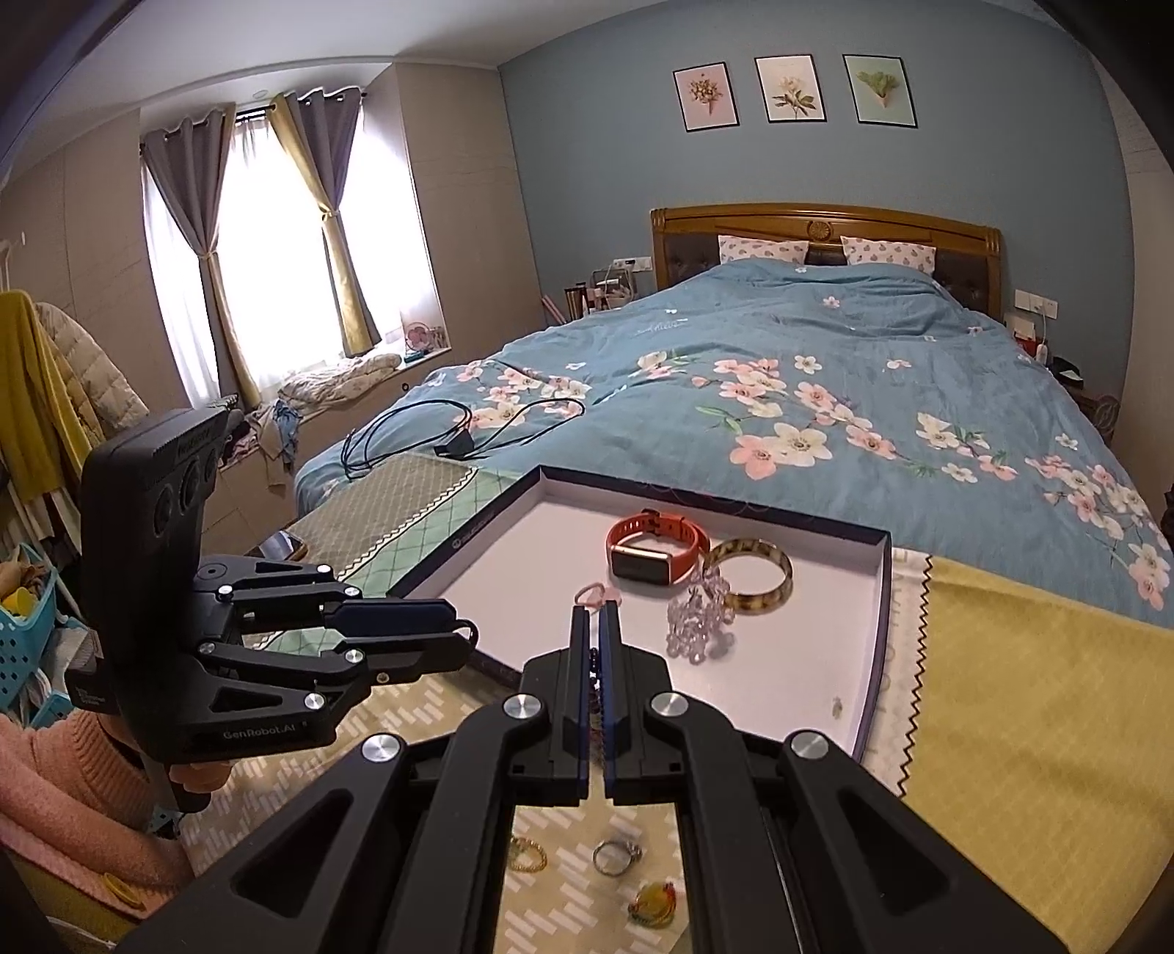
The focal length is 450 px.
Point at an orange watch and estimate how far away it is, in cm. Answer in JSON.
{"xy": [658, 568], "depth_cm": 29.1}
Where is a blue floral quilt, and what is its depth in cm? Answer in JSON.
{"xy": [845, 392], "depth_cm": 72.5}
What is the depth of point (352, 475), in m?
0.868
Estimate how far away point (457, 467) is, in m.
0.498
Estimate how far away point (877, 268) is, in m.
1.362
